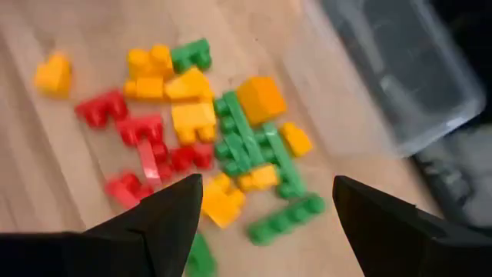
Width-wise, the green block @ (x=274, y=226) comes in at 31 mm.
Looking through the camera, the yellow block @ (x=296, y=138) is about 402 mm away.
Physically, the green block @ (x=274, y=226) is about 130 mm in length.
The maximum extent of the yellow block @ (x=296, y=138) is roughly 57 mm.
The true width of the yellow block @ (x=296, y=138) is 33 mm.
